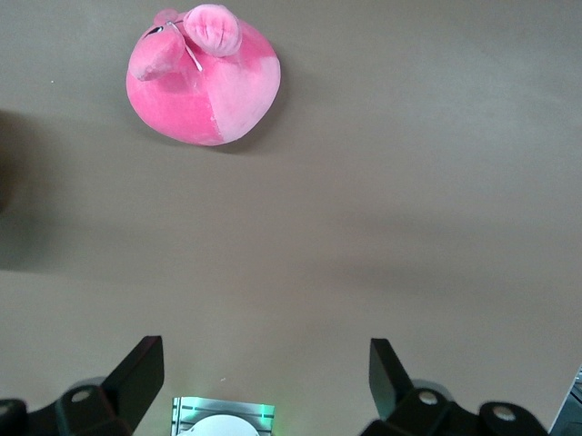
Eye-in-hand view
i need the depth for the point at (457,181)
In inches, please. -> 22
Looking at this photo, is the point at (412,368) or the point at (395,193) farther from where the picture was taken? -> point at (412,368)
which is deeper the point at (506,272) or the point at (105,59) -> point at (506,272)
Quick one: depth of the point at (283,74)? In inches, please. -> 20
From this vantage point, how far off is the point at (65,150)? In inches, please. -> 21
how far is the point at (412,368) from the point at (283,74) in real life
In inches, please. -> 23
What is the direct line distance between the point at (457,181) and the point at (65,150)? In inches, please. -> 24
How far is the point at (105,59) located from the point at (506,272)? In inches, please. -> 29
